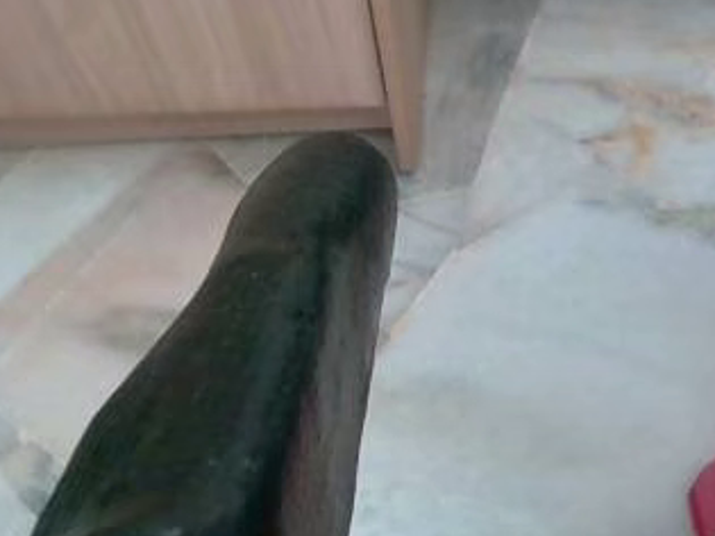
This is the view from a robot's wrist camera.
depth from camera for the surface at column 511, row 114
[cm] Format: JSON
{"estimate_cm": 92.3}
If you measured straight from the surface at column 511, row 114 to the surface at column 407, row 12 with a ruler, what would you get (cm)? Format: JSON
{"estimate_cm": 16.6}
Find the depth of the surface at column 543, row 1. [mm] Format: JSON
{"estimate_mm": 1024}
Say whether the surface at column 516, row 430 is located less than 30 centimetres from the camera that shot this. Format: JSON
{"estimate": false}
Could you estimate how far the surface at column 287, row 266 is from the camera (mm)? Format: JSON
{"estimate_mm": 75}
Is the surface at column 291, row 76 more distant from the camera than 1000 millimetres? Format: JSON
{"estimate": false}
